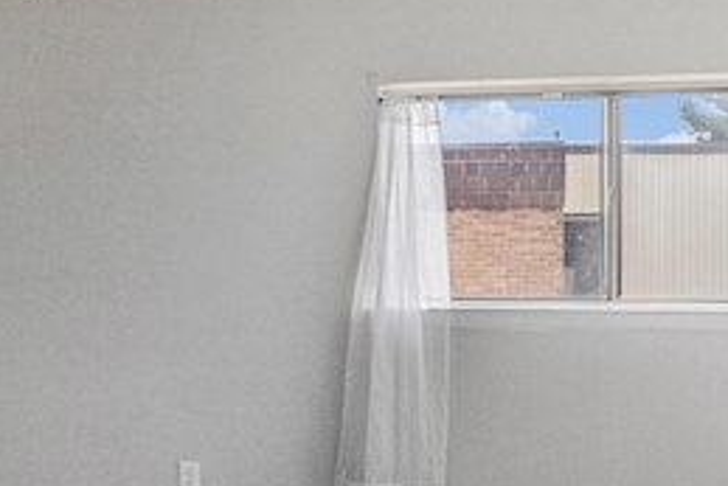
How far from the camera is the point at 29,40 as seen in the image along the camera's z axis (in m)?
3.60

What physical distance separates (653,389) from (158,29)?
230 centimetres

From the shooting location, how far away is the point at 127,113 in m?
3.55

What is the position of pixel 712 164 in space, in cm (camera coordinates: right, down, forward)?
(125, -28, 343)

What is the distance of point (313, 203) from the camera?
137 inches

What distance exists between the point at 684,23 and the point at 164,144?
196cm

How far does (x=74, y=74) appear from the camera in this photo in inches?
141

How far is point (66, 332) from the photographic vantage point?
3.54m

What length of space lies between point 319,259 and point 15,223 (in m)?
1.24

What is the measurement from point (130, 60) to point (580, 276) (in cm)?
192

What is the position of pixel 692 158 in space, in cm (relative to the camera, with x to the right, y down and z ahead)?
(118, -30, 344)

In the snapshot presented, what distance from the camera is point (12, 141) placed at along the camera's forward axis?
3.58 meters

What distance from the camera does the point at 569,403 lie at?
3383 millimetres

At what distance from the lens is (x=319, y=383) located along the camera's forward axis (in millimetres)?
3462

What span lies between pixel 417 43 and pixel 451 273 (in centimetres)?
87

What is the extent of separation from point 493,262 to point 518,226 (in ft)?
0.54

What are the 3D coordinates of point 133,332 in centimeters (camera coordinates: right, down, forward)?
(-92, 36, 352)

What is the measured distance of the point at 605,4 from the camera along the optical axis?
341 cm
